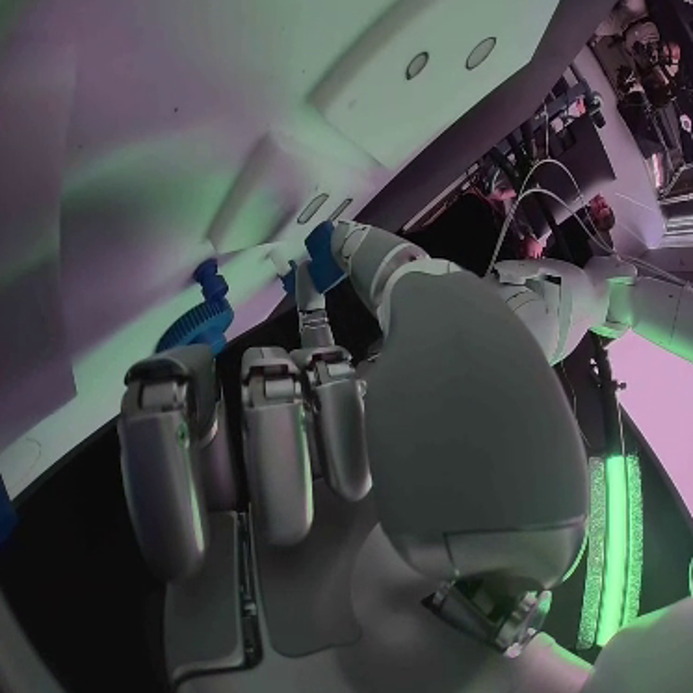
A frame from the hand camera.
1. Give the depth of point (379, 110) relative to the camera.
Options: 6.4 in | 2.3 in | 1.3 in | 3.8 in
3.8 in
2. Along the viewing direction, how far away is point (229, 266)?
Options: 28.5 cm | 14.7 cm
14.7 cm
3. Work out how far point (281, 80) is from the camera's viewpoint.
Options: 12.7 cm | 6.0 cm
6.0 cm
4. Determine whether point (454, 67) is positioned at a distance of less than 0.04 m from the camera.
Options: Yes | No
No
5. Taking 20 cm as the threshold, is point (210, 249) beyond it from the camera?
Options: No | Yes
No
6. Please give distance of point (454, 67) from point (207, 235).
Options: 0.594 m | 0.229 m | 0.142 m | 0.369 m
0.142 m
